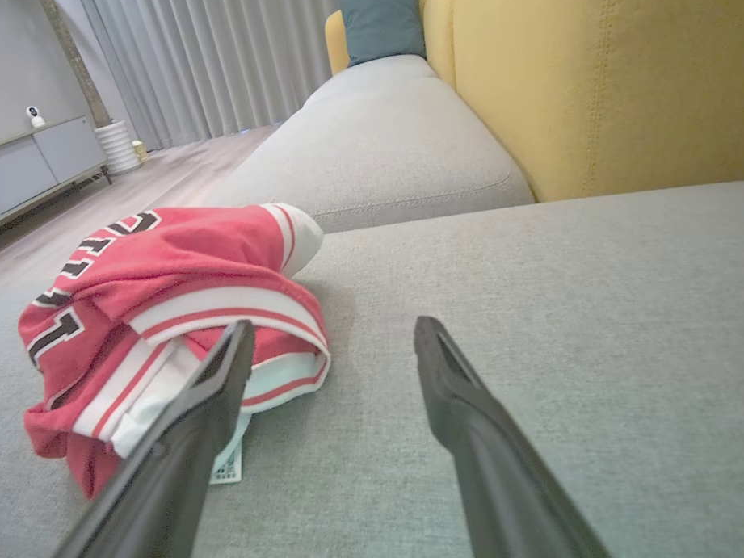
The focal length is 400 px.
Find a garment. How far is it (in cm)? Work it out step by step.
Pixel: (166, 316)
Opposite edges: (29, 358), (327, 340)
Apparent size = √((327 − 29)² + (358 − 340)²) = 299 px
Real size ≈ 13.7 cm
Distance from the camera = focal length × real size ÷ apparent size = 400 × 13.7 ÷ 299 = 18.3 cm
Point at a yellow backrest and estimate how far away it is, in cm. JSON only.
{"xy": [643, 74], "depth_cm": 38.4}
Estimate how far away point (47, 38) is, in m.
2.849
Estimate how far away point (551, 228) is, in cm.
31.0
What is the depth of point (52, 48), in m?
2.892
